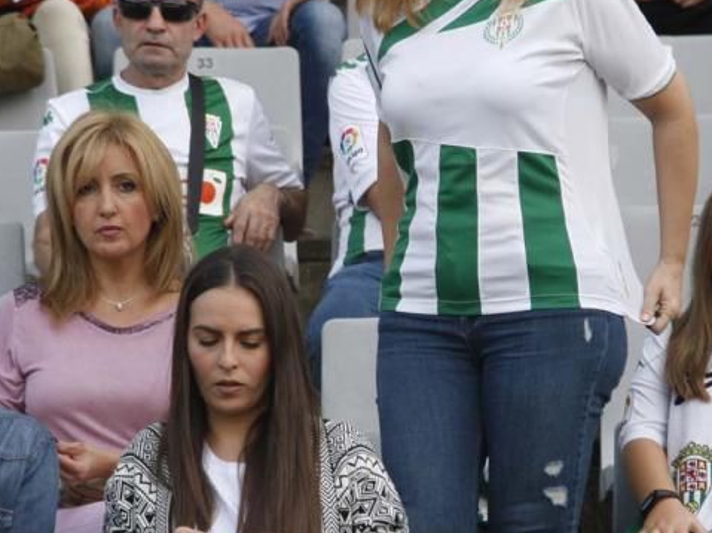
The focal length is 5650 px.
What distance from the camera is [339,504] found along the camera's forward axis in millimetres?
8619

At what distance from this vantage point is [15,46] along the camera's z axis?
12517mm

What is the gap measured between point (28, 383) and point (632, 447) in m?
1.15

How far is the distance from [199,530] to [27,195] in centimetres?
357

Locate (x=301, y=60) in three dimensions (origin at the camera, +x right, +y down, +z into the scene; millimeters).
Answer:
(-128, -482, 13184)

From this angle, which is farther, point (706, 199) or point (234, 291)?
point (706, 199)

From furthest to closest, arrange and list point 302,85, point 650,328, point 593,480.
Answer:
point 302,85 → point 593,480 → point 650,328

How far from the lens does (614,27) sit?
849 cm

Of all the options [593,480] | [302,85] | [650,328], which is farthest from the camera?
[302,85]

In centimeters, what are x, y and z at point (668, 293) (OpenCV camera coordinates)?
(46, 4, 825)

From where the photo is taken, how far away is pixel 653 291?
8267 millimetres

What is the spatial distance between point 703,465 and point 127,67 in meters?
2.74

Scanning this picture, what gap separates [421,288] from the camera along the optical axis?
848 cm

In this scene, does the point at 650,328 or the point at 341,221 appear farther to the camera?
the point at 341,221

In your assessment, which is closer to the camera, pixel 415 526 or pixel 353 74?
pixel 415 526

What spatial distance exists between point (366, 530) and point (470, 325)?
354 mm

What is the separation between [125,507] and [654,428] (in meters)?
1.15

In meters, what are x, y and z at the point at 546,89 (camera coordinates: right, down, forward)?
(0.28, -0.26, 8.43)

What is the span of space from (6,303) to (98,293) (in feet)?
0.76

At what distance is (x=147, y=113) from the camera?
11.4 meters

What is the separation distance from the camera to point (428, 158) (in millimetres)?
8492

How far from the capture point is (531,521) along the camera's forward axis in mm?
8622

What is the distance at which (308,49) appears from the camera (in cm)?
1320
